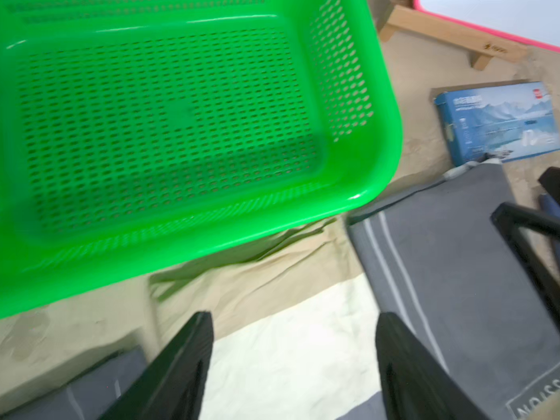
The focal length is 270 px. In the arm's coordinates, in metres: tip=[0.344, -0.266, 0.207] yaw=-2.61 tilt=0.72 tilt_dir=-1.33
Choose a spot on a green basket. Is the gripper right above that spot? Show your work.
Green basket: at (161, 109)
Going straight down, the gripper lands at: (254, 268)
Gap right in the image ≈ -0.099 m
Gap up in the image ≈ 0.147 m
Image right, in the arm's axes = (cos(yaw), sin(yaw)) = (cos(-2.61), sin(-2.61)) = (-0.862, -0.507)
Image up, in the arm's axes = (-sin(yaw), cos(yaw)) = (0.507, -0.862)
Move = gap right × image right + gap up × image up = -0.099 × (-0.862, -0.507) + 0.147 × (0.507, -0.862) = (0.160, -0.077) m
Goal = tip + move = (0.344, -0.266) + (0.160, -0.077) = (0.504, -0.343) m
Distance to move = √(0.160² + (-0.077)²) = 0.178 m
Lined up (within 0.02 m)? 0.178 ≥ 0.02, so no
